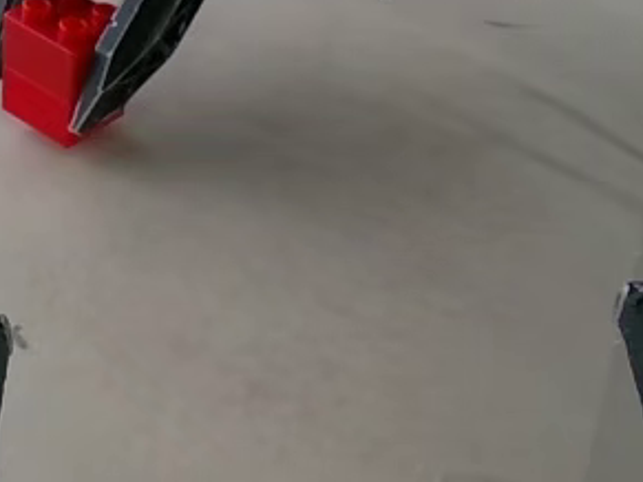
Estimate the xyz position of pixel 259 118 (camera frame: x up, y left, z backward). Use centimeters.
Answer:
(4.6, 2.4, -33.2)

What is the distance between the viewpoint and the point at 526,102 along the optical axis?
379mm

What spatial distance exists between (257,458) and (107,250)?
3.33 inches

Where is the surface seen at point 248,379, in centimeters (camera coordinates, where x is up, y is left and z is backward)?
(-3.9, 2.1, -24.3)

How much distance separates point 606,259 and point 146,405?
173 mm

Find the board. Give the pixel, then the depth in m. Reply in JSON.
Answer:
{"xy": [259, 332], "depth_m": 0.256}

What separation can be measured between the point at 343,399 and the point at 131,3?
0.142 meters

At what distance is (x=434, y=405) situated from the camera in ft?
0.823

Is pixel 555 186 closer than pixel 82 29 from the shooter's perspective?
No

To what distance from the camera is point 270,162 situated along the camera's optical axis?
315mm

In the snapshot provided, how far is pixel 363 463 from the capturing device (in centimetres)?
23.1

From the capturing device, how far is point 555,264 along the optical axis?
0.307 meters

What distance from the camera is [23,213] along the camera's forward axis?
0.889ft

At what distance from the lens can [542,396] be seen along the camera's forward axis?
262 mm

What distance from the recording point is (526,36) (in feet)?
1.378

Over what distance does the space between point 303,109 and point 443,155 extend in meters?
0.056

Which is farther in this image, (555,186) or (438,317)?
(555,186)
